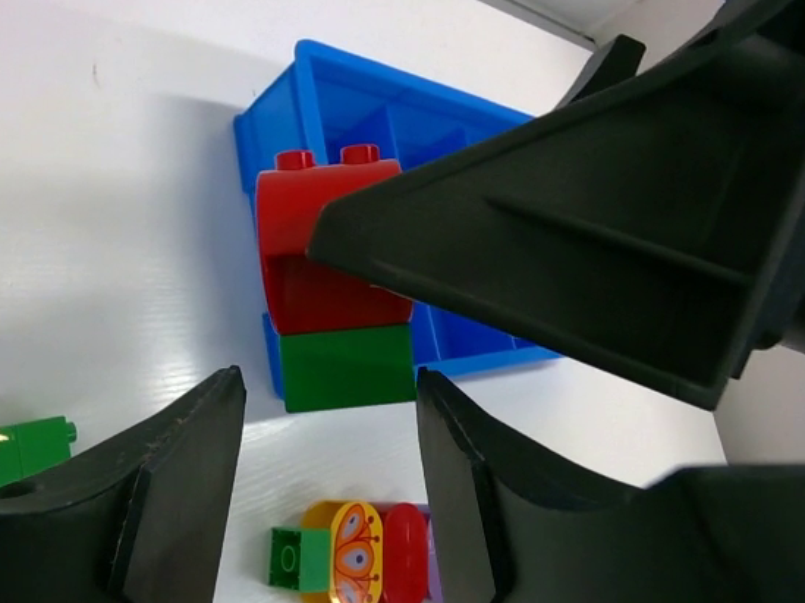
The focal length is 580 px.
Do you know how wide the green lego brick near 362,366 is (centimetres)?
I'd estimate 1.8cm.

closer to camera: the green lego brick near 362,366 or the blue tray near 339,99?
The green lego brick is nearer.

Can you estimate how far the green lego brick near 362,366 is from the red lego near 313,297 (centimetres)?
My estimate is 2.1cm.

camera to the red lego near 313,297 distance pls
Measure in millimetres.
The camera is 129mm from the red lego near 313,297.

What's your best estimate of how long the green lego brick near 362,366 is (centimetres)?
About 3.1cm.

